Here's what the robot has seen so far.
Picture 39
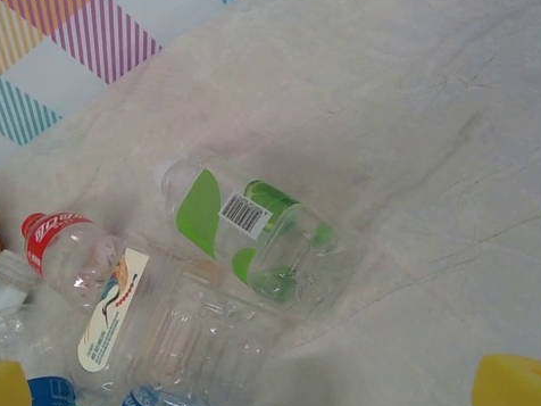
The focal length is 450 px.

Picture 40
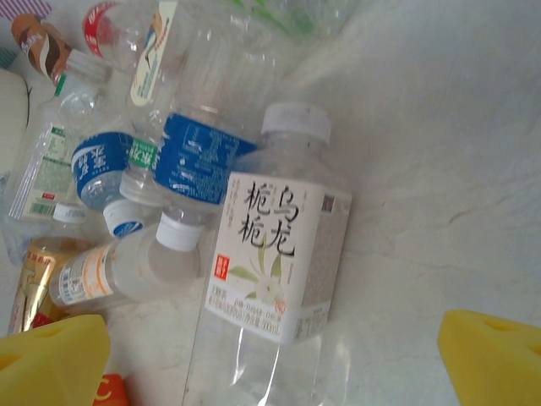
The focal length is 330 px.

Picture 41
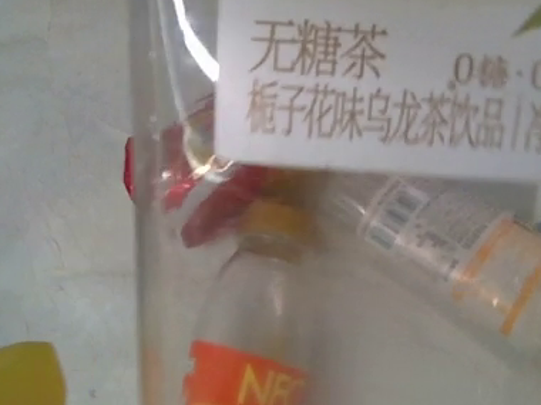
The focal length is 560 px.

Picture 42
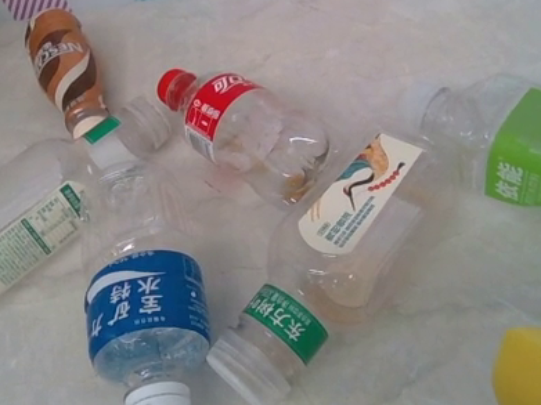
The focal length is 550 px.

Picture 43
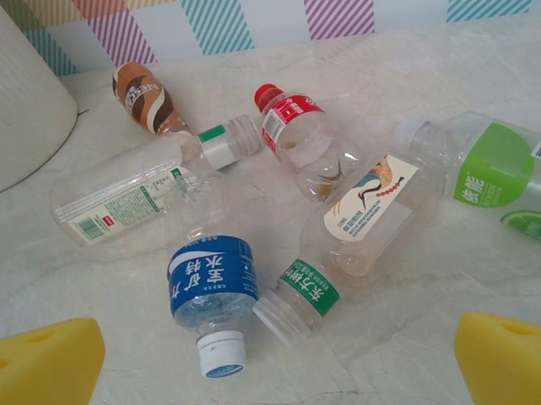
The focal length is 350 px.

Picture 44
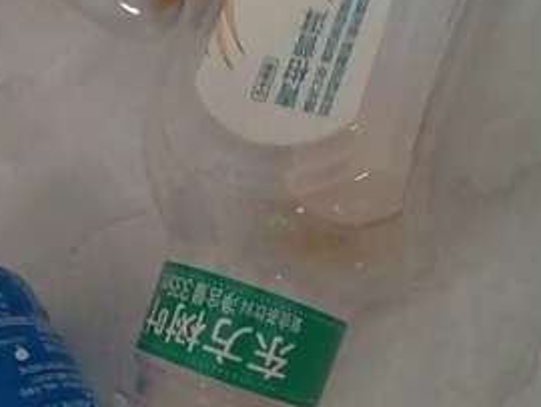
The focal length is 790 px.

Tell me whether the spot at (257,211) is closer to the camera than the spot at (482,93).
yes
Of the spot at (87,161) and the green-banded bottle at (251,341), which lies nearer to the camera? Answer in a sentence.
Between the spot at (87,161) and the green-banded bottle at (251,341), the lens is nearest to the green-banded bottle at (251,341).
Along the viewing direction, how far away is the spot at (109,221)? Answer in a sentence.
Measured from the camera, the spot at (109,221) is 0.214 m away.
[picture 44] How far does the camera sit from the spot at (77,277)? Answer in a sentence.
The depth at the spot at (77,277) is 0.212 m.
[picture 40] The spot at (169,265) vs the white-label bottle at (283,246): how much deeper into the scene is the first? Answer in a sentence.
The distance from the camera to the spot at (169,265) minus the distance to the white-label bottle at (283,246) comes out to 0.077 m.
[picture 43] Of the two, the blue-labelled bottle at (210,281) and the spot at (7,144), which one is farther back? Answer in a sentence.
Between the blue-labelled bottle at (210,281) and the spot at (7,144), the more distant from the lens is the spot at (7,144).
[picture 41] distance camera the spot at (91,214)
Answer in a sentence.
From the lens, the spot at (91,214) is about 0.377 m away.
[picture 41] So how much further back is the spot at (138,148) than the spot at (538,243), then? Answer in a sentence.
Behind the spot at (538,243), at a greater camera distance, sits the spot at (138,148), by 0.167 m.
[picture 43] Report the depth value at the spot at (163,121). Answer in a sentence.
Along the camera's viewing axis, the spot at (163,121) is 0.403 m out.
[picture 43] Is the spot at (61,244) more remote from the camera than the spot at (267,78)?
no
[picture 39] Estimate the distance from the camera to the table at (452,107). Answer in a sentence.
Measured from the camera, the table at (452,107) is 0.273 m away.
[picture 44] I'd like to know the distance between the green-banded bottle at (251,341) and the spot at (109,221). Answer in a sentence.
The green-banded bottle at (251,341) and the spot at (109,221) sit about 0.084 m from each other.
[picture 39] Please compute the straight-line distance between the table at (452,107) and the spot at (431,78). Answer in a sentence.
Measured point to point, the table at (452,107) and the spot at (431,78) are 0.028 m apart.
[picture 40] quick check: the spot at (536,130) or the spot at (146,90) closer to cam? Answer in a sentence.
Looking at the spot at (536,130) and the spot at (146,90), the camera sits closer to the spot at (536,130).
